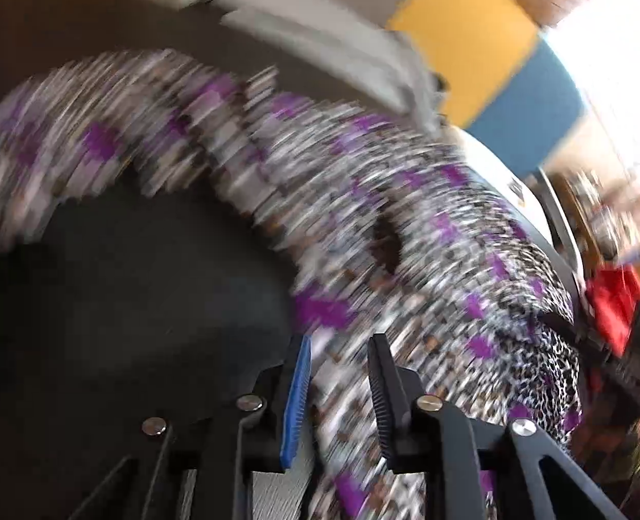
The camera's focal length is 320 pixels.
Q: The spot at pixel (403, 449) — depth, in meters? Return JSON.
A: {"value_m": 0.062}
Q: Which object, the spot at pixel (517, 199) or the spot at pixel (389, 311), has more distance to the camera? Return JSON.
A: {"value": "spot at pixel (517, 199)"}
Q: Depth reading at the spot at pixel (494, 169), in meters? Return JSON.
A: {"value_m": 0.735}
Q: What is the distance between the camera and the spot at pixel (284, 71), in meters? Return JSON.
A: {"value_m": 0.286}
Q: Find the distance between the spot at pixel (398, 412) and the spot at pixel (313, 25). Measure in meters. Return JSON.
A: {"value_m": 0.651}
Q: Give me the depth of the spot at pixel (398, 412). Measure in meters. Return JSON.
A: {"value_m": 0.073}
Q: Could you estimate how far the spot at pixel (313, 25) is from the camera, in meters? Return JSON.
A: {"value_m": 0.496}
